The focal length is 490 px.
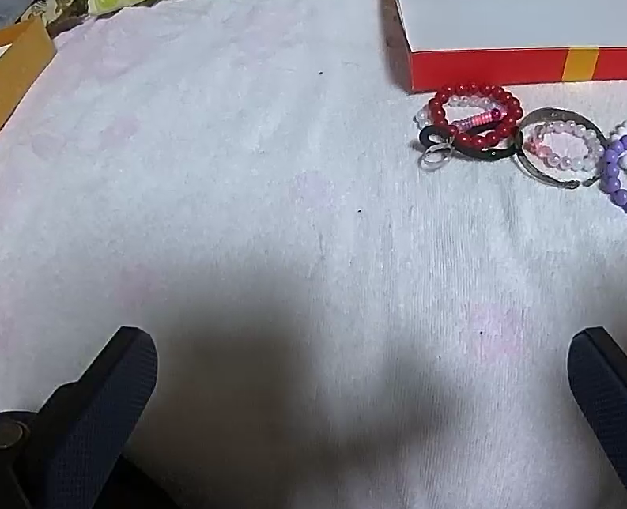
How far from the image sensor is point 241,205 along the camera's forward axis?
0.966ft

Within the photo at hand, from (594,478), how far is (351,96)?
0.955 feet

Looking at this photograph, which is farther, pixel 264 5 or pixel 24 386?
pixel 264 5

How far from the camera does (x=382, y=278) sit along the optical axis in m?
0.248

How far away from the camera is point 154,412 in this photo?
0.764 ft

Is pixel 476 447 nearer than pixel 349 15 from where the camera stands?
Yes

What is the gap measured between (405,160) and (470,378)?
0.140 meters

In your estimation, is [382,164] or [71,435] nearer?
[71,435]

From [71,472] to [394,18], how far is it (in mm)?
428

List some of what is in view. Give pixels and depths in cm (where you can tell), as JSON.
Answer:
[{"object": "metal bangle", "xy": [563, 148]}, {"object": "shallow red box", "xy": [565, 62], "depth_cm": 28.4}]

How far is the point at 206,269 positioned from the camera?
27.3 cm

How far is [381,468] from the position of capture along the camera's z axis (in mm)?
208

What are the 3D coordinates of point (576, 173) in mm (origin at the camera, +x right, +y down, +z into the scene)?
(154, -45, 253)

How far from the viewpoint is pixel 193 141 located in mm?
340

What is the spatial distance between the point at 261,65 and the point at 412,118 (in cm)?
15.1

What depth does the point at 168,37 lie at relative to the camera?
1.513ft

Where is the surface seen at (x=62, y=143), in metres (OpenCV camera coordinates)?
(-0.226, -0.091, 0.384)

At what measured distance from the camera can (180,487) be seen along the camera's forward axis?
0.231 meters
